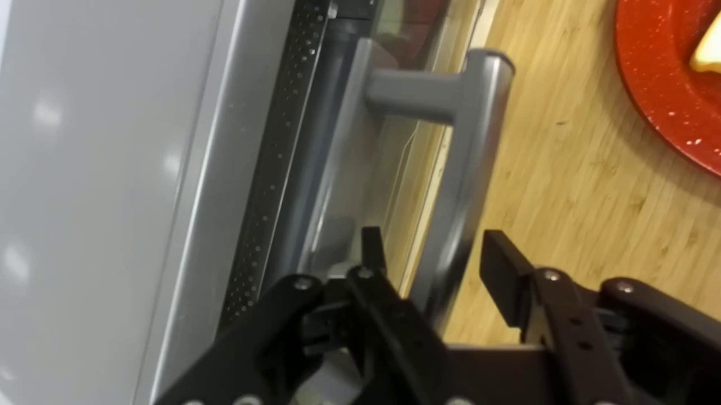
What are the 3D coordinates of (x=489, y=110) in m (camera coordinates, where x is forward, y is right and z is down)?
(0.121, 0.038, -0.028)

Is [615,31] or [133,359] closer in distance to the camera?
[133,359]

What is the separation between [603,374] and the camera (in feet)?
0.253

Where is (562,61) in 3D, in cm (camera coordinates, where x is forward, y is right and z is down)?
(34.4, 16.8, -11.9)

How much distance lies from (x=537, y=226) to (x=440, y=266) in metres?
0.253

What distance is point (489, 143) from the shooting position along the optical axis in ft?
0.405

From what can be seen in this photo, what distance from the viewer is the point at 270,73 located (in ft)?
0.599

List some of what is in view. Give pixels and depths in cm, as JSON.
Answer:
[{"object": "handle", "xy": [476, 141], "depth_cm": 12.2}]

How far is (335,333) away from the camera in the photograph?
0.390 feet

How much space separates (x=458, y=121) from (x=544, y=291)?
0.181 ft

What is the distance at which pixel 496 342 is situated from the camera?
0.357 m

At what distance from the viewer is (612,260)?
323mm

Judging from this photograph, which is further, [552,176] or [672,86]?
[552,176]

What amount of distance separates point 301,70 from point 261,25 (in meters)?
0.173

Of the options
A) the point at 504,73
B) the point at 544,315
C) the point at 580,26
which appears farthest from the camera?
the point at 580,26

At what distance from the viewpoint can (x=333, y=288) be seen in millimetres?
126

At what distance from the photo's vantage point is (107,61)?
208 mm

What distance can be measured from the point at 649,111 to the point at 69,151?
1.227 feet
